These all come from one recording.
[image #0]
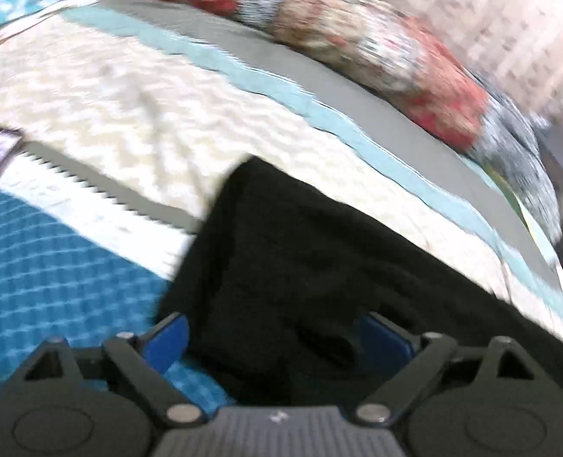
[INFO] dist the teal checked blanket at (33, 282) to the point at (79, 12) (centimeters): 48
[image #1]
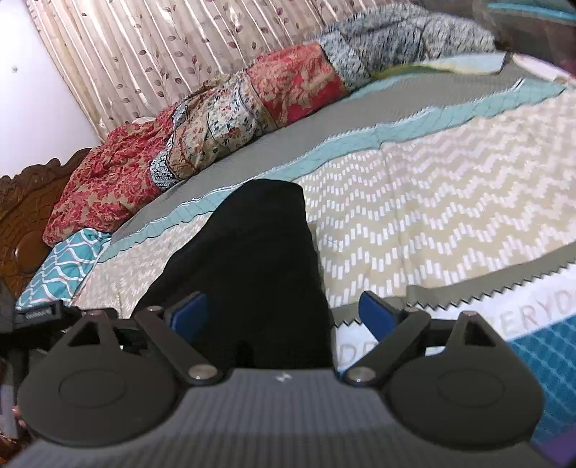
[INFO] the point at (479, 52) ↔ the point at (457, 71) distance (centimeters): 13
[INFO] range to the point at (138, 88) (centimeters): 117
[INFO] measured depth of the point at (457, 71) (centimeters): 42
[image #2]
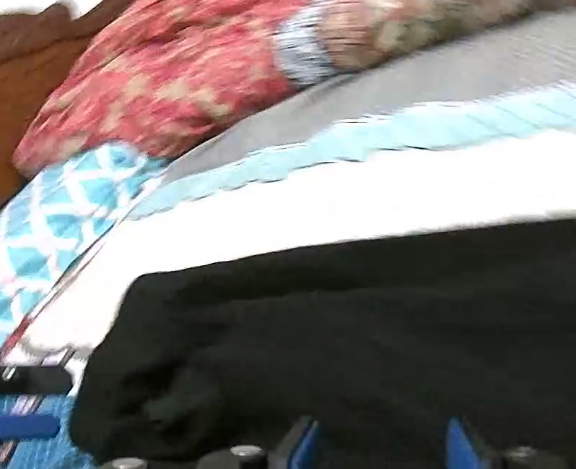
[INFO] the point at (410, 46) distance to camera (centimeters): 70
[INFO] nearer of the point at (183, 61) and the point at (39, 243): point at (39, 243)
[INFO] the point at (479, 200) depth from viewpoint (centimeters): 41
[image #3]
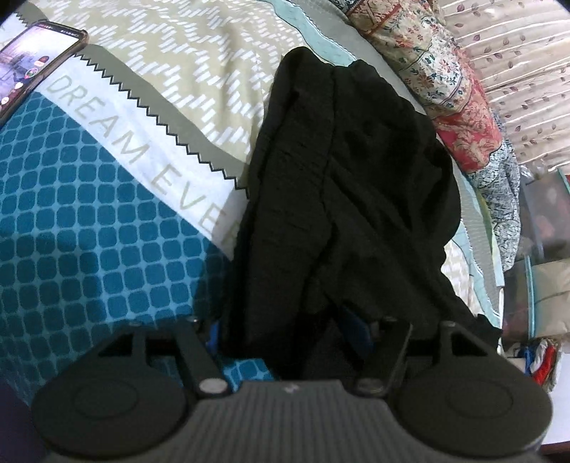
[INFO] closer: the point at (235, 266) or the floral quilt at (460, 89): point at (235, 266)
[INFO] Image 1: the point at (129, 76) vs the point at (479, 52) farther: point at (129, 76)
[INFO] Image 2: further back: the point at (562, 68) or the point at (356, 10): point at (356, 10)
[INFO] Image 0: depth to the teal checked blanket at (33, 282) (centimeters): 14
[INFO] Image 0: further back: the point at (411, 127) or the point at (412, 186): point at (411, 127)
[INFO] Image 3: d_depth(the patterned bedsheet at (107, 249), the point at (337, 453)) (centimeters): 6
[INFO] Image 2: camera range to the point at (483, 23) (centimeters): 64
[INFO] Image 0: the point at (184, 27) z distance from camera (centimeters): 44
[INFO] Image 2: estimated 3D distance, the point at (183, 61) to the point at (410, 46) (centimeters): 56
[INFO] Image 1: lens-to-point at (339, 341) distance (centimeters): 19
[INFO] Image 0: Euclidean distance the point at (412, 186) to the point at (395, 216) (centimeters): 11
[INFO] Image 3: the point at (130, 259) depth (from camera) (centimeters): 11
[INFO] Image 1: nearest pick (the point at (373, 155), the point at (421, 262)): point at (421, 262)
